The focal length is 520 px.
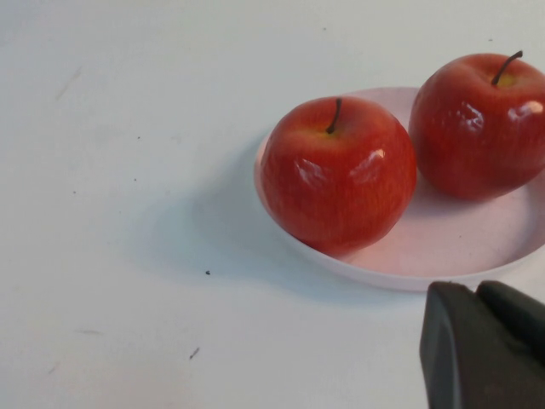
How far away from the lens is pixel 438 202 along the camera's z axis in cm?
31.2

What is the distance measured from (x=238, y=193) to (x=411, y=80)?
189 mm

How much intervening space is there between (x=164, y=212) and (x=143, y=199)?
0.02 metres

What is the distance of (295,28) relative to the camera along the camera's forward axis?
0.52 m

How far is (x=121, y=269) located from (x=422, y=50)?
0.33 metres

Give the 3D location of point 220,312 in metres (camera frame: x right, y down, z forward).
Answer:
(-0.026, 0.050, 0.269)

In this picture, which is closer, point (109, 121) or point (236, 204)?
point (236, 204)

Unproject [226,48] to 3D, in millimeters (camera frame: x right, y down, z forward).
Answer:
(-42, -161, 497)

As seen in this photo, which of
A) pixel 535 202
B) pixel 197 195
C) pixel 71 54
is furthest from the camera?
pixel 71 54

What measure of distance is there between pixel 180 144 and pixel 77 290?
0.461 ft

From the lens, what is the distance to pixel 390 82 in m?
0.43

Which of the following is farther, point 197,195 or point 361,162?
point 197,195

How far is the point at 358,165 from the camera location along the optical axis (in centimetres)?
23.8

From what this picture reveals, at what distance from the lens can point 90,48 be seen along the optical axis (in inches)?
20.43

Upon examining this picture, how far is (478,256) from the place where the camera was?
281 millimetres

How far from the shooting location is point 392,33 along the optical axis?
492 millimetres

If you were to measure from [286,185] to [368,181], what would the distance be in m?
0.04

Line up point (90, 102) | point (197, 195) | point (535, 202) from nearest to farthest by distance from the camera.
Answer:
point (535, 202) < point (197, 195) < point (90, 102)

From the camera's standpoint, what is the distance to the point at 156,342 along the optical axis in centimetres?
25.8

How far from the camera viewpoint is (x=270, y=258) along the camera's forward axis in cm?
29.4

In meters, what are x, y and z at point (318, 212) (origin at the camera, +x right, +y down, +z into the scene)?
(0.023, -0.002, 0.245)

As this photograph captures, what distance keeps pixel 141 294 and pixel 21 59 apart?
0.35 meters
